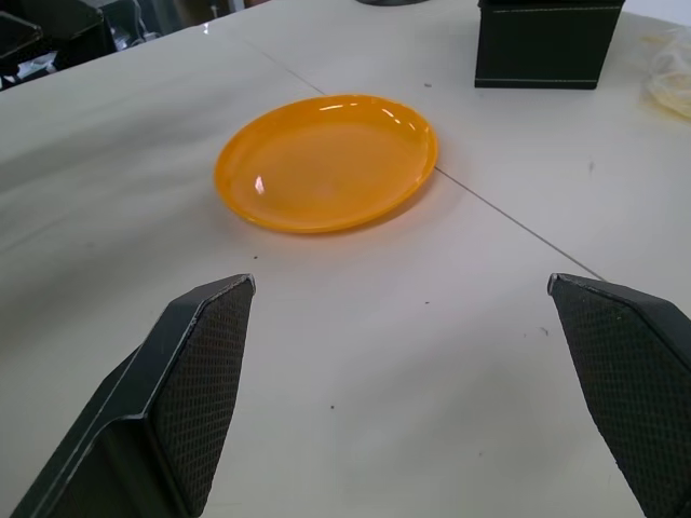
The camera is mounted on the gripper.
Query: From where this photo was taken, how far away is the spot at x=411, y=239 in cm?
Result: 32
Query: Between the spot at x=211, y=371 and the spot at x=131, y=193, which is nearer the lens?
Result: spot at x=211, y=371
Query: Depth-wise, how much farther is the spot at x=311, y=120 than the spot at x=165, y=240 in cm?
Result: 10
